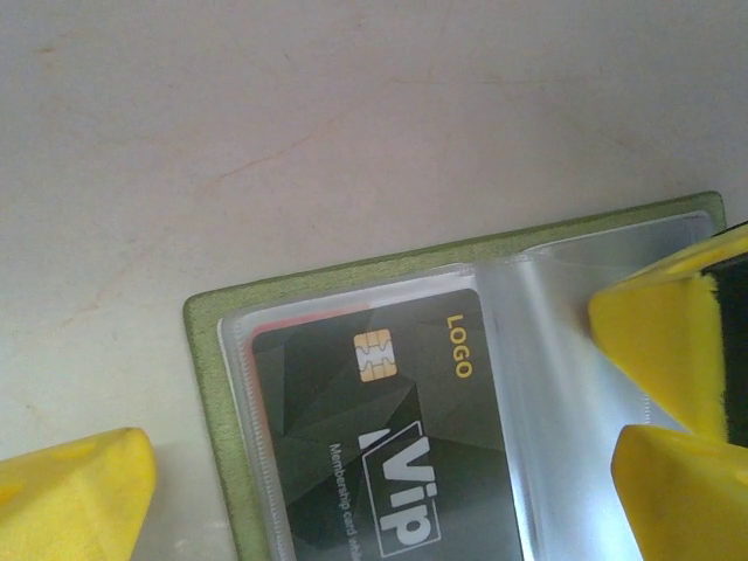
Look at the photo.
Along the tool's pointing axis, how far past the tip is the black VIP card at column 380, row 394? 1.5cm
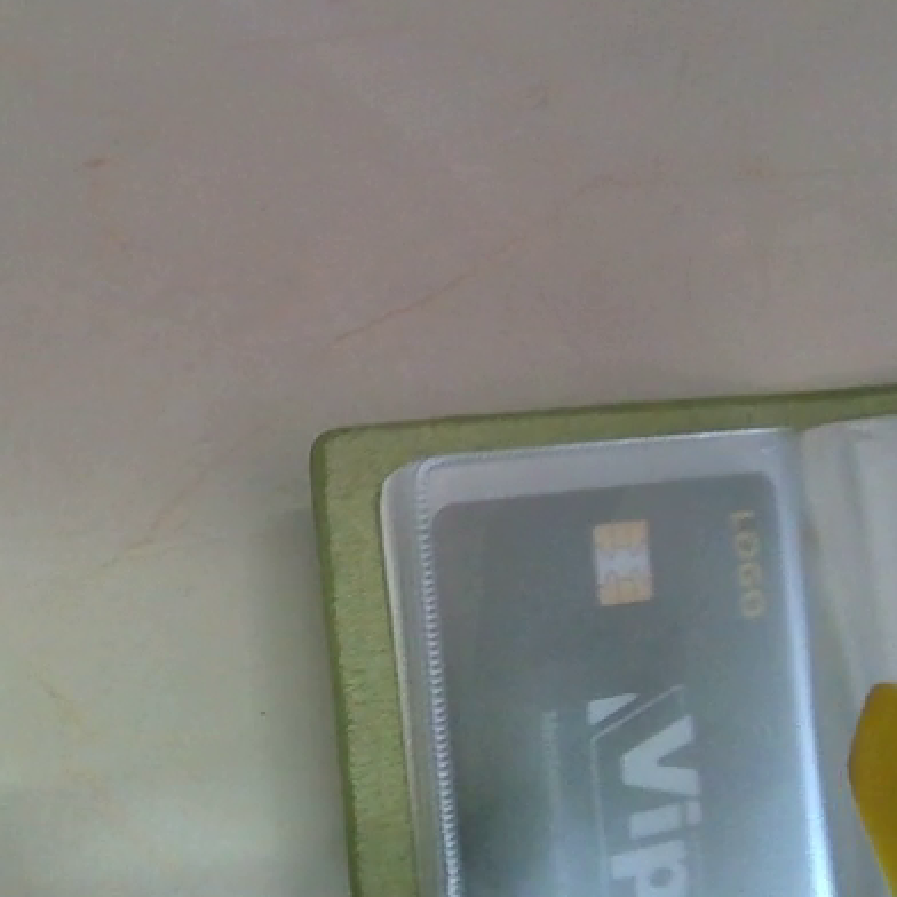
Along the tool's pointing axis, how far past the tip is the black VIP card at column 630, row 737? 1.9cm
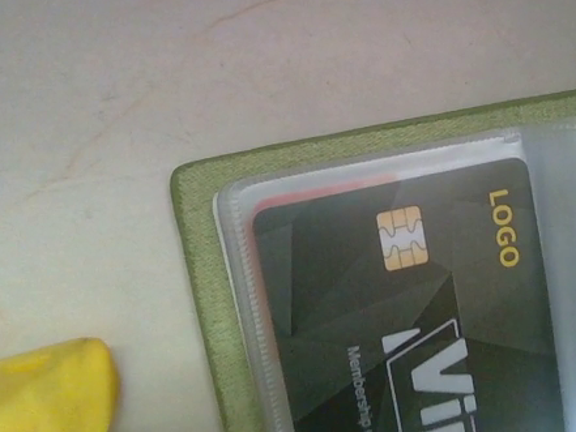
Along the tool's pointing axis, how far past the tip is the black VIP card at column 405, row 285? 0.8cm
